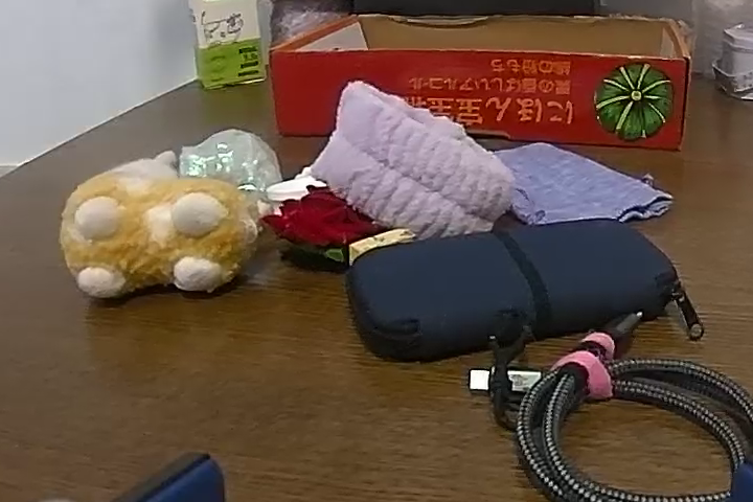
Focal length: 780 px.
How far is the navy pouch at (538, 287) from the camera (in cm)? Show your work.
True size ≈ 14.2 cm
Opposite edges: (350, 303), (678, 276)
Size in the image = √((678 - 350)² + (303 - 276)²) = 329 px
Depth = focal length · true size / size in the image = 780 · 14.2 / 329 = 33.7 cm
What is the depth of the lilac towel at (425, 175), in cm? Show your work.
True size ≈ 9.4 cm
Opposite edges: (333, 135), (505, 211)
Size in the image = √((505 - 333)² + (211 - 135)²) = 188 px
Depth = focal length · true size / size in the image = 780 · 9.4 / 188 = 39.0 cm
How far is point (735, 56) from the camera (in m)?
0.72
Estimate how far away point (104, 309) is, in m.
0.36
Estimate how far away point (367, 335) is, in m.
0.32
